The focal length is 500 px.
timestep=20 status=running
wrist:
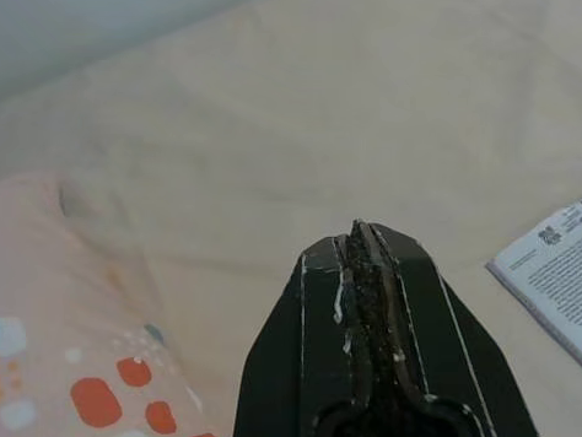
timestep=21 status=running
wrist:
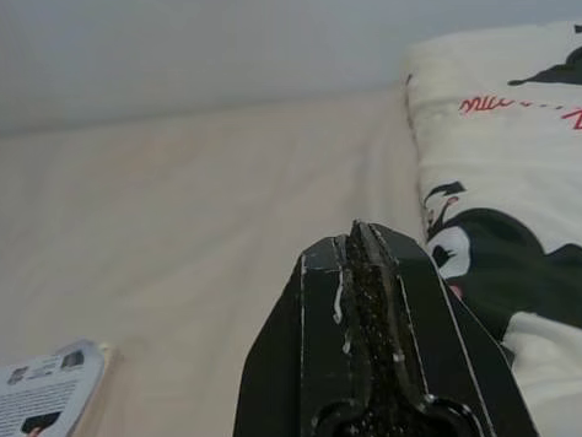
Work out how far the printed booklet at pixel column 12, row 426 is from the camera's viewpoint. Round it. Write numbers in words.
thirty-five centimetres
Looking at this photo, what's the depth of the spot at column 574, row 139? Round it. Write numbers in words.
thirty-nine centimetres
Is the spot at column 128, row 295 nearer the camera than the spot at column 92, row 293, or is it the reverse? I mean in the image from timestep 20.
the spot at column 92, row 293
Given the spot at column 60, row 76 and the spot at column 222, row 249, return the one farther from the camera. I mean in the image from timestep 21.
the spot at column 60, row 76
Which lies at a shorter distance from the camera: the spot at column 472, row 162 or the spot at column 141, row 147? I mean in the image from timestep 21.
the spot at column 472, row 162
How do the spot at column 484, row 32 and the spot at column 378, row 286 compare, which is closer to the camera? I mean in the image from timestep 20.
the spot at column 378, row 286
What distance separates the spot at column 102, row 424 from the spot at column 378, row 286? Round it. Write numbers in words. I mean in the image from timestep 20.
twenty-six centimetres
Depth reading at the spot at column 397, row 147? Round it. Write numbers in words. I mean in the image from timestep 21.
fifty-six centimetres
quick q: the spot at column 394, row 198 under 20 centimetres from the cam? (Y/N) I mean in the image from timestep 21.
N
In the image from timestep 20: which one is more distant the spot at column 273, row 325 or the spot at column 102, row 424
the spot at column 102, row 424
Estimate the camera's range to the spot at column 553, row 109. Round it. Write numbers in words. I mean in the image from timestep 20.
forty-seven centimetres
